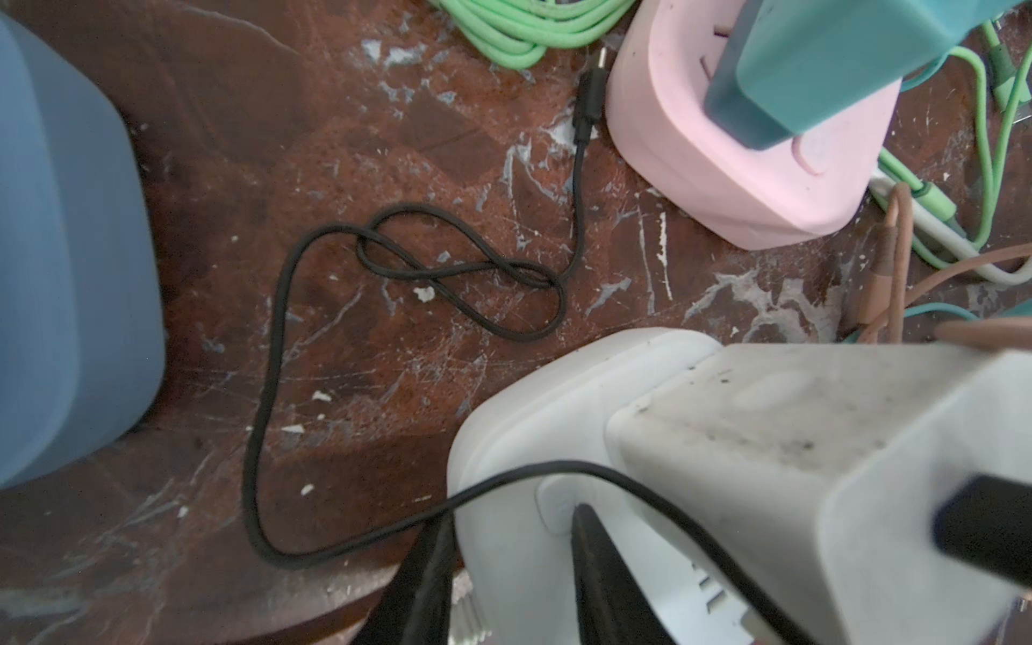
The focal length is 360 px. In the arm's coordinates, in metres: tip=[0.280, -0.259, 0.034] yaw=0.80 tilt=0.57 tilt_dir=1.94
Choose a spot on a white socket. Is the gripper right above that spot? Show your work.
White socket: at (503, 425)
Where the gripper would land: (510, 530)
Gap right in the image ≈ -0.002 m
Gap up in the image ≈ 0.026 m
Image right, in the arm's axes = (cos(yaw), sin(yaw)) = (cos(0.80), sin(0.80)) = (0.697, 0.717)
Image up, in the arm's axes = (-sin(yaw), cos(yaw)) = (-0.717, 0.697)
Move = gap right × image right + gap up × image up = -0.002 × (0.697, 0.717) + 0.026 × (-0.717, 0.697) = (-0.020, 0.017) m
Target = tip + move = (0.280, -0.259) + (-0.020, 0.017) = (0.260, -0.242) m
Length of the move = √((-0.020)² + 0.017²) = 0.026 m
Lined up (within 0.02 m)? 0.026 ≥ 0.02, so no
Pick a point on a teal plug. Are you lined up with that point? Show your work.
Teal plug: at (837, 55)
Where the gripper would land: (510, 530)
Gap right in the image ≈ 0.064 m
Gap up in the image ≈ 0.104 m
Image right, in the arm's axes = (cos(yaw), sin(yaw)) = (cos(0.80), sin(0.80)) = (0.697, 0.717)
Image up, in the arm's axes = (-sin(yaw), cos(yaw)) = (-0.717, 0.697)
Move = gap right × image right + gap up × image up = 0.064 × (0.697, 0.717) + 0.104 × (-0.717, 0.697) = (-0.030, 0.118) m
Target = tip + move = (0.280, -0.259) + (-0.030, 0.118) = (0.250, -0.141) m
Length of the move = √((-0.030)² + 0.118²) = 0.122 m
Lined up (within 0.02 m)? 0.122 ≥ 0.02, so no
